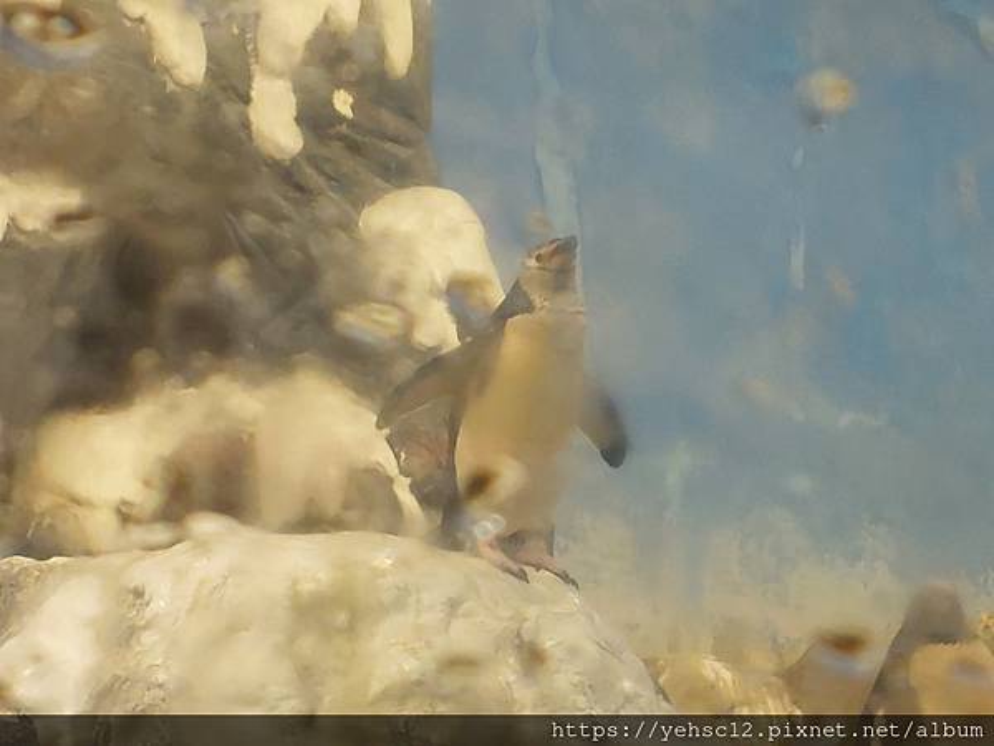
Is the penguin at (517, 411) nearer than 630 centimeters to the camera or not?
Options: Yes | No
Yes
